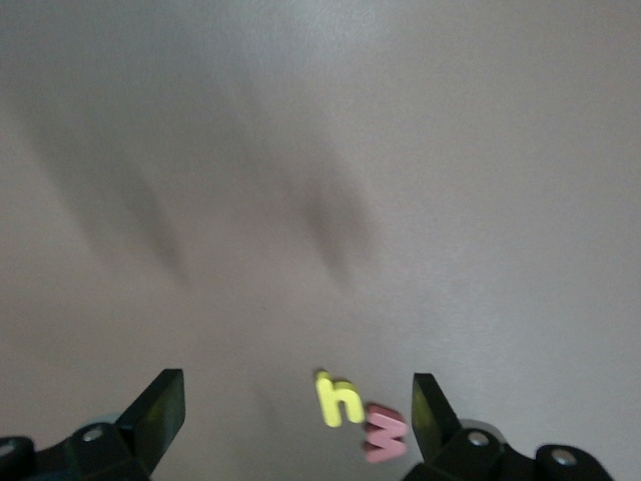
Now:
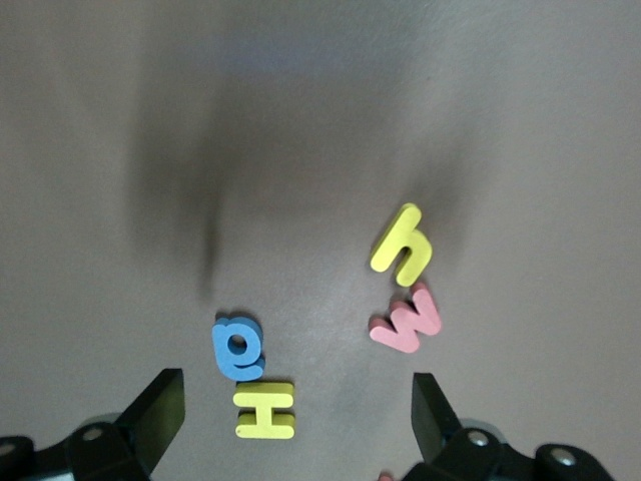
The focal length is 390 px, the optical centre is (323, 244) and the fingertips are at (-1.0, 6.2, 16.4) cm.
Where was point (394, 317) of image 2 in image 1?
[372, 440]
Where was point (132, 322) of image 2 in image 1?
out of view
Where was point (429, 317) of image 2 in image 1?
[393, 425]
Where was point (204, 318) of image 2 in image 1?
out of view
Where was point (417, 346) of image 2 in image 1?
[403, 446]
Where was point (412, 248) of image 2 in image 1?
[343, 399]
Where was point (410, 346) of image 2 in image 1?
[399, 449]
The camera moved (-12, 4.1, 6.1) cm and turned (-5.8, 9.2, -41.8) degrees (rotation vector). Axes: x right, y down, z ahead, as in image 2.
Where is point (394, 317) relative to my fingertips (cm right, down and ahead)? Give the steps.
In image 1: (372, 440)
Lens distortion: small
Without the rotation = (372, 440) rotated by (5.8, -9.2, 41.8) degrees = (188, 361)
Shift in x = 188 - 394 = -206 px
Pixels from centre = 188 - 323 = -135 px
Depth = (focal length × move right - pixels from centre × move ahead) / shift = (390 × (-12) - (-135) × 6.1) / (-206) = (-4680 - (-823.5)) / (-206) = -3856.5 / (-206) = 18.7 cm
Right of the camera = (x - centre x) × depth / focal length = (394 - 323) × 18.7 / 390 = 3.4 cm
Down from the camera = (y - centre y) × depth / focal length = (317 - 244) × 18.7 / 390 = 3.5 cm
Offset = (right, down, depth) - fingertips = (3.4, 3.5, 18.7) - (-1.0, 6.2, 16.4) = (4.4, -2.7, 2.3) cm
Between the fingers? no
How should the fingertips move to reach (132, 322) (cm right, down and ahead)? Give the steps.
In image 1: out of view, so can't triangulate
Depth by eye ≈ 19.6 cm
Right of the camera = (x - centre x) × depth / focal length = (132 - 323) × 19.6 / 390 = -9.6 cm
Down from the camera = (y - centre y) × depth / focal length = (322 - 244) × 19.6 / 390 = 3.9 cm
Offset = (right, down, depth) - fingertips = (-9.6, 3.9, 19.6) - (-1.0, 6.2, 16.4) = (-8.6, -2.3, 3.2) cm
Between the fingers? no
